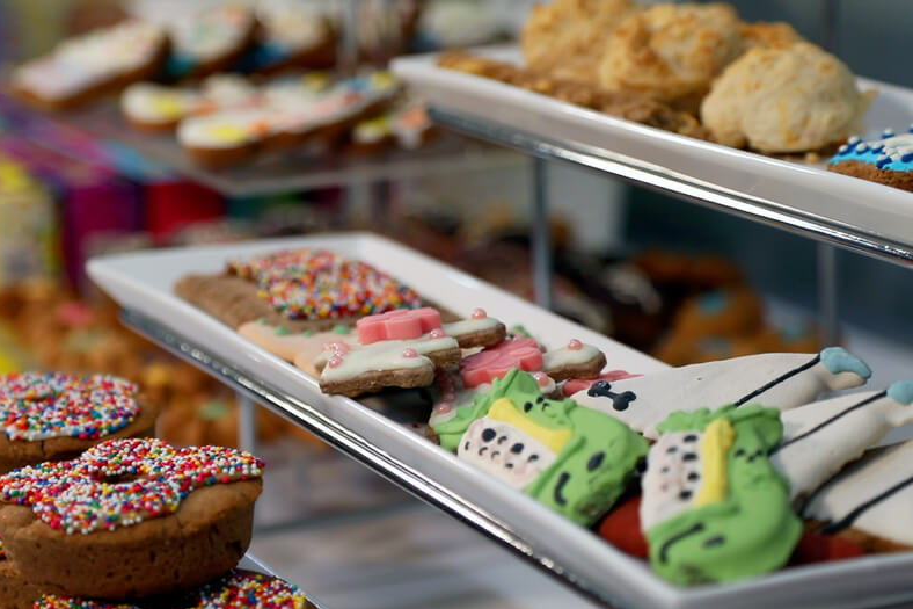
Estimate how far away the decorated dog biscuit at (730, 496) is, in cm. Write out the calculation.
Edges: (722, 406), (722, 583)
Actual size ≈ 4.9 cm
Apparent size = 583 − 406 = 177 px
Focal length ≈ 3370 px
Distance = focal length × actual size / apparent size = 3370 × 4.9 / 177 = 93.3 cm
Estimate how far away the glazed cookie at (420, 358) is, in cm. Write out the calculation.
Edges: (325, 360), (506, 336)
Actual size ≈ 5.6 cm
Apparent size = √((506 − 325)² + (360 − 336)²) = 183 px
Distance = focal length × actual size / apparent size = 3370 × 5.6 / 183 = 103.1 cm
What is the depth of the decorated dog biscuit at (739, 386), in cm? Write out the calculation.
Edges: (589, 407), (862, 360)
Actual size ≈ 8.2 cm
Apparent size = √((862 − 589)² + (407 − 360)²) = 277 px
Distance = focal length × actual size / apparent size = 3370 × 8.2 / 277 = 99.8 cm
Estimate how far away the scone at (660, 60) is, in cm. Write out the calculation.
Edges: (601, 53), (740, 53)
Actual size ≈ 4.7 cm
Apparent size = 740 − 601 = 139 px
Distance = focal length × actual size / apparent size = 3370 × 4.7 / 139 = 113.9 cm
